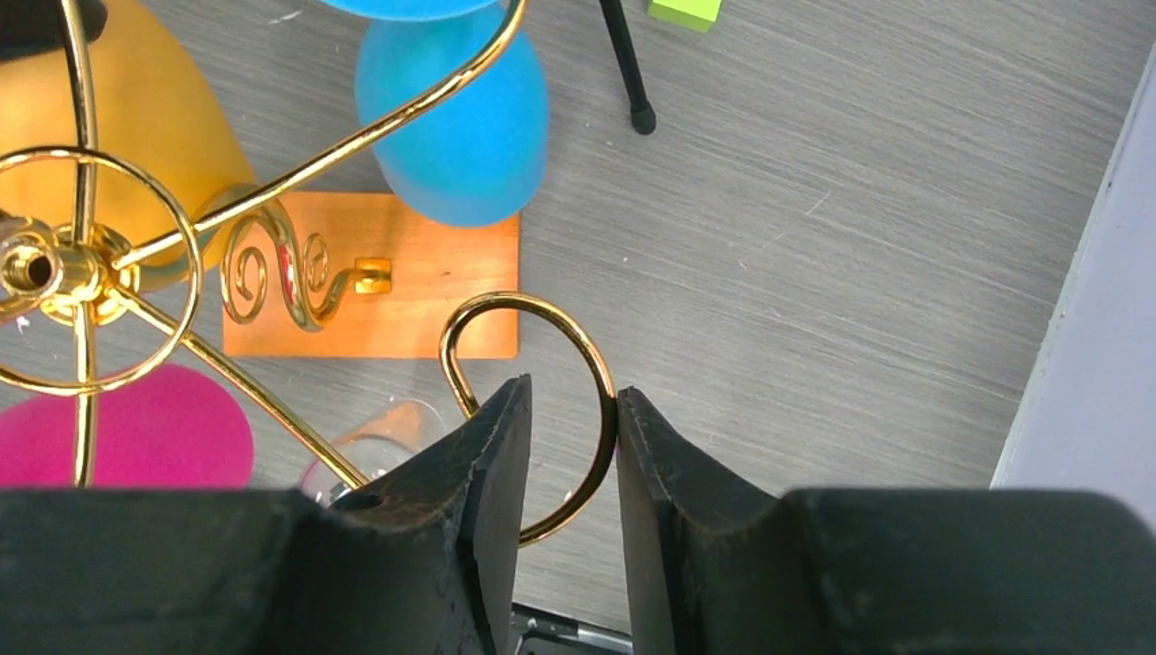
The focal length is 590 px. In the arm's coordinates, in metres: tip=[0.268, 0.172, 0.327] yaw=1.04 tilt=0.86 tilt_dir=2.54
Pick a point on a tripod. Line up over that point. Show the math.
Tripod: pixel (644, 122)
Spot straight below the gripper: (543, 341)
Error right in the picture ≈ 0.075 m
Error up in the picture ≈ 0.169 m
Picture right, in the arm's axes = (cos(yaw), sin(yaw)) = (cos(1.04), sin(1.04)) = (0.506, 0.862)
Picture up, in the arm's axes = (-sin(yaw), cos(yaw)) = (-0.862, 0.506)
Move = error right · picture right + error up · picture up = 0.075 · (0.506, 0.862) + 0.169 · (-0.862, 0.506) = (-0.108, 0.150) m
New position = tip + move = (0.268, 0.172) + (-0.108, 0.150) = (0.160, 0.322) m
Length of the move = √((-0.108)² + 0.150²) = 0.185 m
Lined up before moving (within 0.02 m)? 0.185 ≥ 0.02, so no
